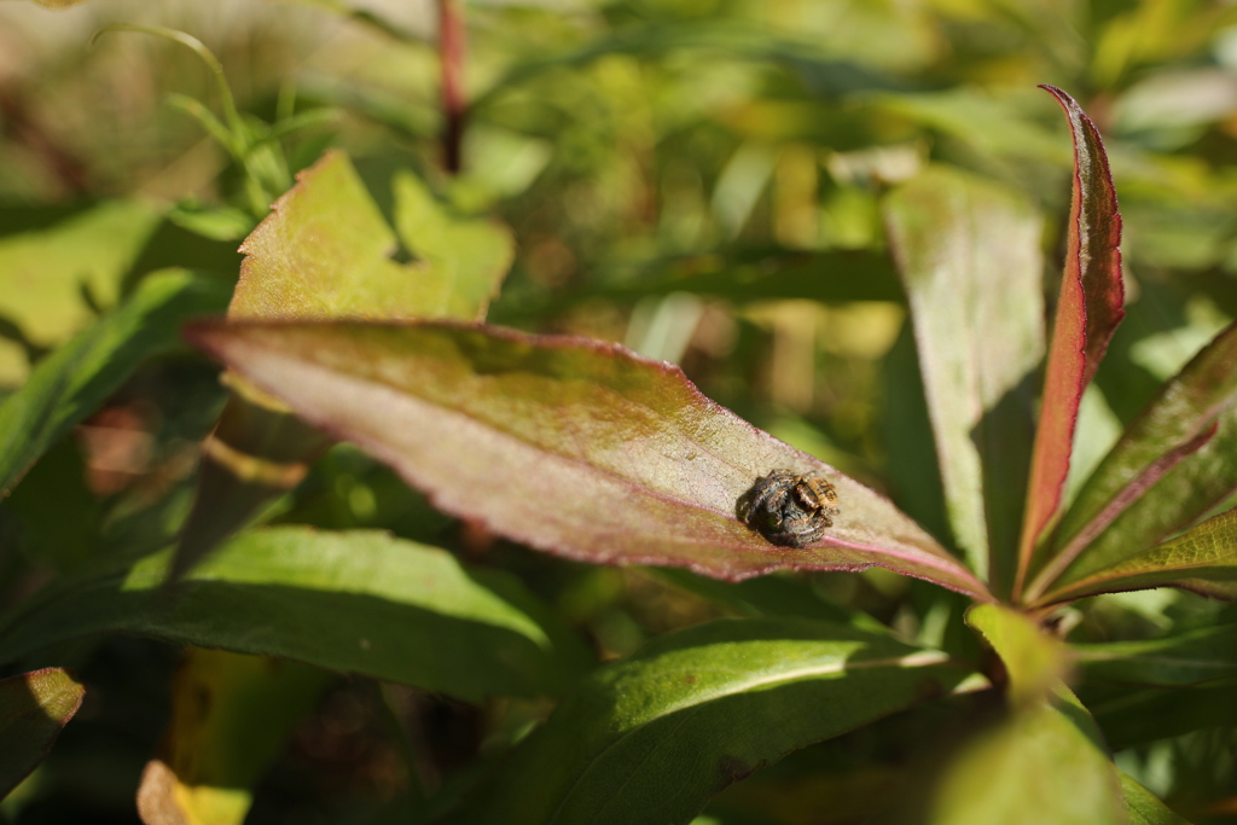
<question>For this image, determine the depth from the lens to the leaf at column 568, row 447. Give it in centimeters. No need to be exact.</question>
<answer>About 8 centimeters</answer>
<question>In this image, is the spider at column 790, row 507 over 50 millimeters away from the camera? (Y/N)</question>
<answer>Y</answer>
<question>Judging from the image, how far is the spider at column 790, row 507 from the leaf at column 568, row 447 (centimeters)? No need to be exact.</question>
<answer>About 2 centimeters</answer>
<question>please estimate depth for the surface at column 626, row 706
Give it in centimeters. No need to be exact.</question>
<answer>About 10 centimeters</answer>
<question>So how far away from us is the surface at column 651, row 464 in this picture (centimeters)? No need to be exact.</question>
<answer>About 8 centimeters</answer>
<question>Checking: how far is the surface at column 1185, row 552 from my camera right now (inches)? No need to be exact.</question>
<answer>About 3 inches</answer>
